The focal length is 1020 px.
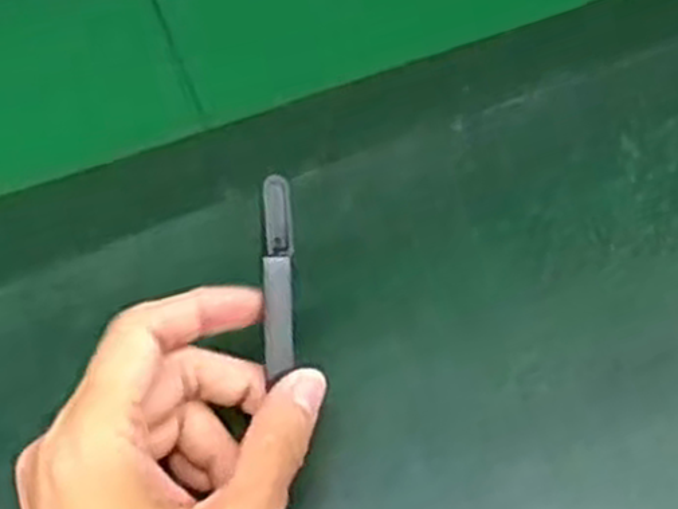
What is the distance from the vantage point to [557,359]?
0.398 meters

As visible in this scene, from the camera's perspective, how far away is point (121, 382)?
1.085 ft

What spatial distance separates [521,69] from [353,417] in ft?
0.592

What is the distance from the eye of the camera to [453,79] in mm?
460

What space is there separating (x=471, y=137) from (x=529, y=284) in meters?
0.073

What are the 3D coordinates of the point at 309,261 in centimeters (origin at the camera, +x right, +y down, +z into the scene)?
(-1.0, 0.2, 42.3)

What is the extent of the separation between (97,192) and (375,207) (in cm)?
11.7

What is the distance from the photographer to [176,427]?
36.9 centimetres

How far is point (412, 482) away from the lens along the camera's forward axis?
374 millimetres

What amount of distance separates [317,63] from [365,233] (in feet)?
1.022

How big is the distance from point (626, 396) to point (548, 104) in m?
0.138

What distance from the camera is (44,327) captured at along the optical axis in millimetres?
416

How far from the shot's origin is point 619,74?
45.4 centimetres

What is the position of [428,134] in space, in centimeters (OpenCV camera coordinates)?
(4.1, -5.3, 44.6)

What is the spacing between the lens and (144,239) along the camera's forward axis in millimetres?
433

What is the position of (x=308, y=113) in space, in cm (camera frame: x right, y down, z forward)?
(-1.2, -6.3, 45.4)

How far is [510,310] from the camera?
409 mm
